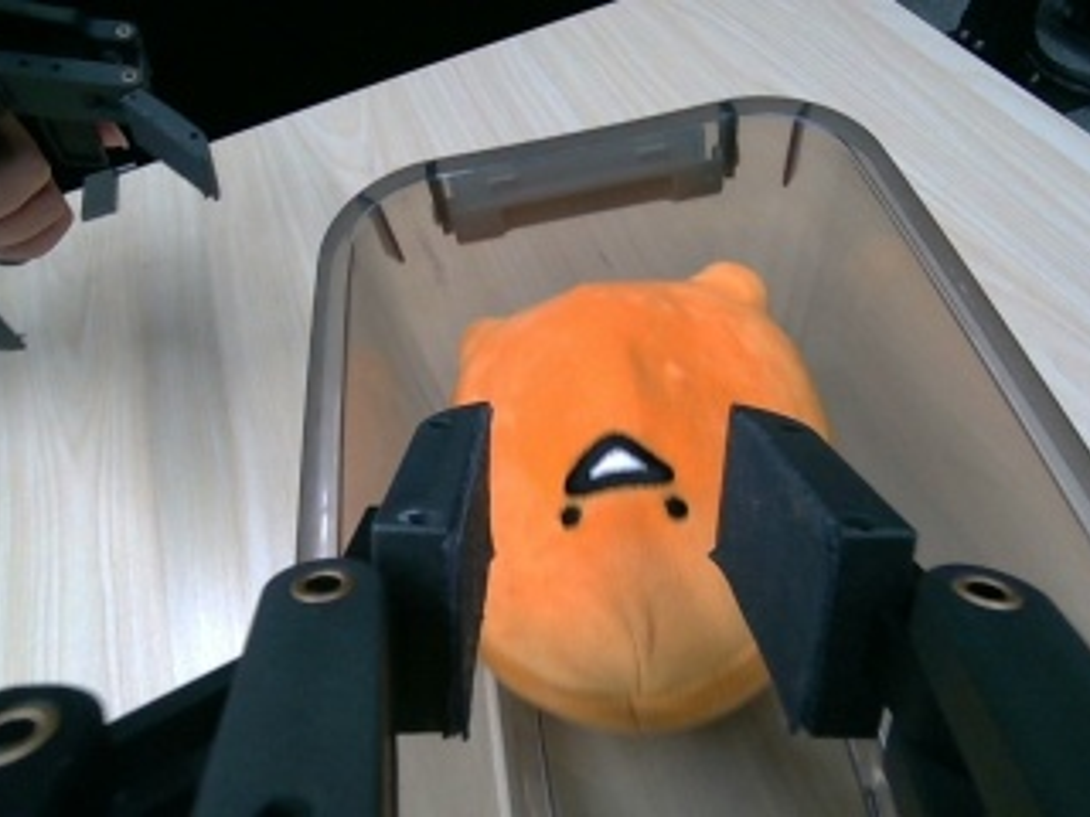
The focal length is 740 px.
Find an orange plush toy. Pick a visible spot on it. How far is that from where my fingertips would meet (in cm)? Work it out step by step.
Where the fingertips would meet: at (592, 451), depth ~ 11.2 cm
Orange plush toy: at (611, 372), depth ~ 19.9 cm
Ahead = object depth - fingertip depth = 19.9 - 11.2 = 8.7 cm
Right of the fingertips ~ 1.2 cm
Down from the fingertips ~ -1.6 cm
Distance = sqrt(ahead**2 + right**2 + down**2) = sqrt(8.7**2 + 1.2**2 + (-1.6)**2) = 8.9 cm
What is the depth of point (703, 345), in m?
0.213
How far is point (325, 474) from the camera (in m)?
0.173
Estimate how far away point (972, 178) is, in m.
0.377
